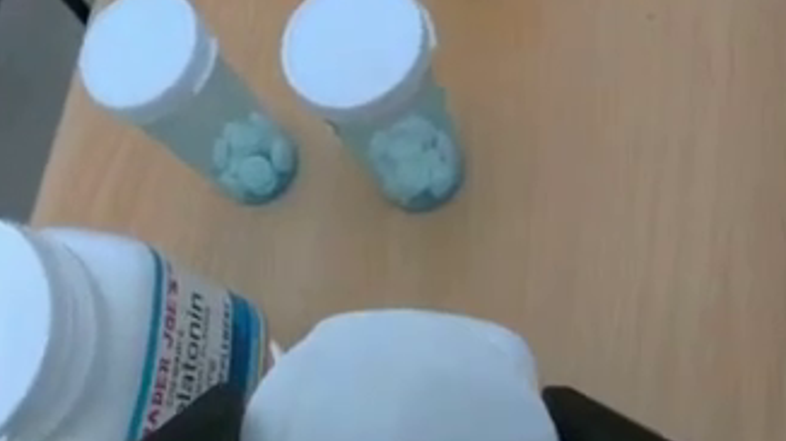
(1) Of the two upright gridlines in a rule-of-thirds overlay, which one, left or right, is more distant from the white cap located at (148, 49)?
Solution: Right.
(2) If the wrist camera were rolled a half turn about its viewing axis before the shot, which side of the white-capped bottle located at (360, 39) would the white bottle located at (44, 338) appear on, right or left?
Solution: Right.
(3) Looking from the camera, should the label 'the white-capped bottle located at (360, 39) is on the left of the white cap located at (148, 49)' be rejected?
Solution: Yes.
